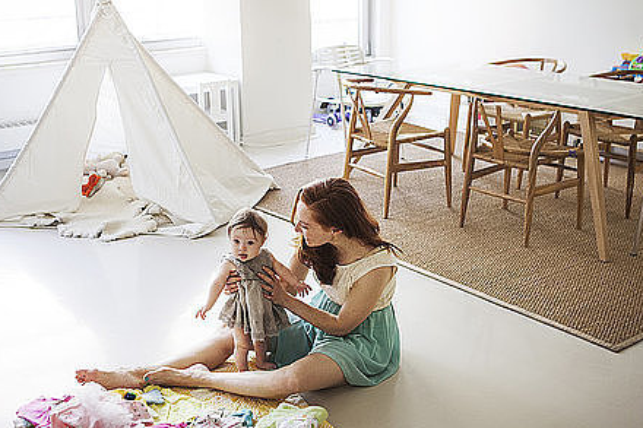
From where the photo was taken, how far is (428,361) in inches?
114

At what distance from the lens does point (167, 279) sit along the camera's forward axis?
3.61 meters

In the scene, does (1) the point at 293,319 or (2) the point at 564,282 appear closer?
(1) the point at 293,319

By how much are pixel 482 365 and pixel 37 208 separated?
102 inches

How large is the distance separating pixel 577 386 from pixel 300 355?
2.99 ft

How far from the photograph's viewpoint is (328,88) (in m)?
6.80

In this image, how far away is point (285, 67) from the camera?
5.90 m

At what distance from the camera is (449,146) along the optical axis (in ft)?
14.2

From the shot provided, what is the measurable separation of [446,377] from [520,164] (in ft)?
4.78

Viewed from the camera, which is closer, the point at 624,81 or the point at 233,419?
the point at 233,419

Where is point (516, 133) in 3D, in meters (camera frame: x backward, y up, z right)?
(-4.49, 0.43, 1.05)

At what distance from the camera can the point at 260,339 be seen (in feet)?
8.77

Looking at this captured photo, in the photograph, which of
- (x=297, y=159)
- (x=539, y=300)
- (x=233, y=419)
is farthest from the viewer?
(x=297, y=159)

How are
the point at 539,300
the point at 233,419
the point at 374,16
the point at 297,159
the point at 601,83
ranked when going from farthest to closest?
the point at 374,16 > the point at 297,159 > the point at 601,83 > the point at 539,300 > the point at 233,419

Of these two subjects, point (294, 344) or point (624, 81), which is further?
point (624, 81)

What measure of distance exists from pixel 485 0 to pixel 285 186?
2.26 m

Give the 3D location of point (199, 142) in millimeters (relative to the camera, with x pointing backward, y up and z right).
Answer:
(-4489, 386, -658)

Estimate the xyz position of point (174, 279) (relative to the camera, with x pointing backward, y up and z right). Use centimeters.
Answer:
(-361, -28, -64)

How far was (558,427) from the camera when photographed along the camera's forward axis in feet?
8.20

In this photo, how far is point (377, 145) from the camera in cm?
445

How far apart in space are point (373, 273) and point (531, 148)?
1650mm

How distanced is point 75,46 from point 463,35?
280cm

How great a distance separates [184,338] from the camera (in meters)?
3.07
